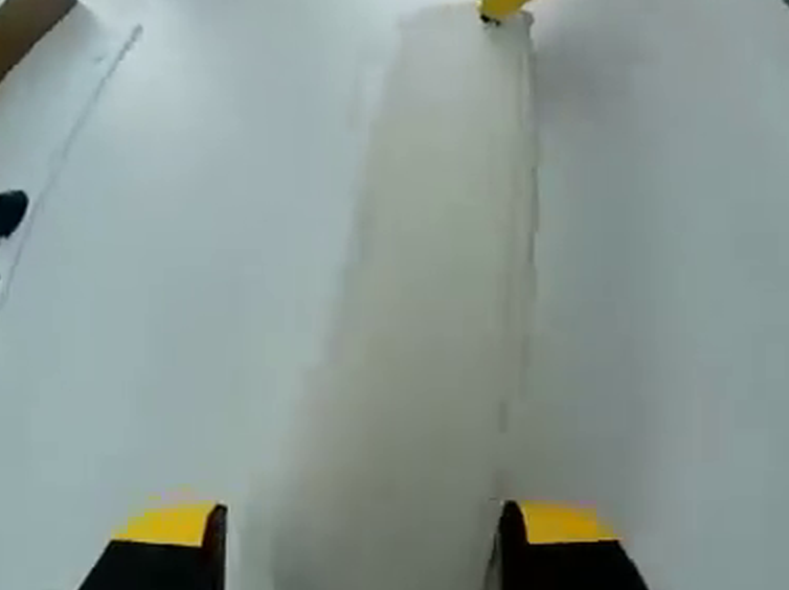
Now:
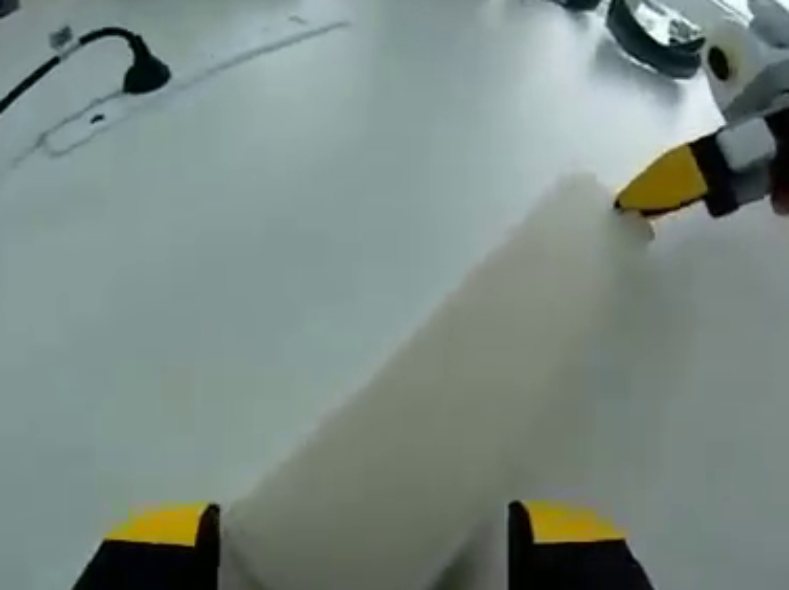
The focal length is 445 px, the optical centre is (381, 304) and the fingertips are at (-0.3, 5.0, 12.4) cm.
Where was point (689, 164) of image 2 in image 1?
out of view
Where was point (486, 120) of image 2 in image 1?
[319, 18]
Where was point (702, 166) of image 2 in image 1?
out of view
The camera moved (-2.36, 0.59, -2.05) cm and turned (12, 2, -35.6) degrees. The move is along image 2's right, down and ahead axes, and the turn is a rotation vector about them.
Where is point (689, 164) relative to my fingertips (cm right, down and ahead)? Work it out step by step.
In image 1: out of view, so can't triangulate
Depth: about 17.2 cm
Right of the camera: about 15.1 cm
Down from the camera: about -6.9 cm
Offset = (right, down, depth) - fingertips = (15.1, -6.9, 17.2) - (-0.3, 5.0, 12.4) = (15.4, -11.9, 4.8) cm
Would closing now pinch that exact spot? no
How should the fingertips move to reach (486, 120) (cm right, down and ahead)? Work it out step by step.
In image 1: (319, 18)
Lens distortion: too large to triangulate
Depth: about 28.9 cm
Right of the camera: about 7.4 cm
Down from the camera: about -13.0 cm
Offset = (right, down, depth) - fingertips = (7.4, -13.0, 28.9) - (-0.3, 5.0, 12.4) = (7.7, -18.0, 16.5) cm
Would closing now pinch that exact spot? no
